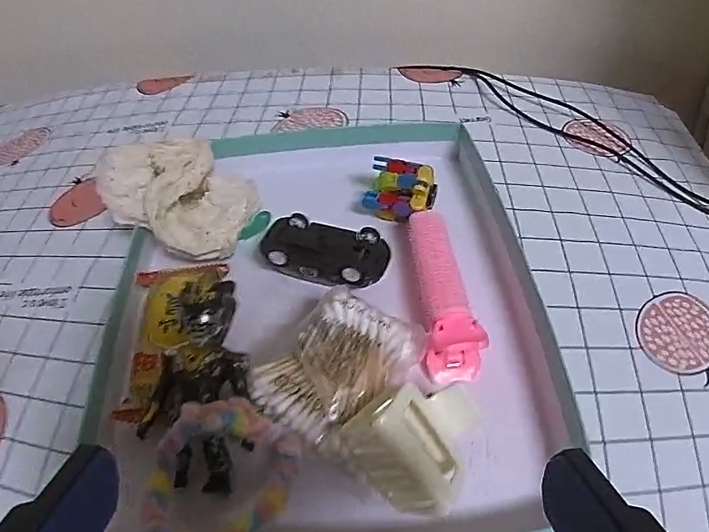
Pretend the robot grabs the black toy car and brings it to the pink hair roller. Does the gripper carry it left or right in the frame?
right

What vertical direction in the picture is the pink hair roller from the black toy car, up or down?
down

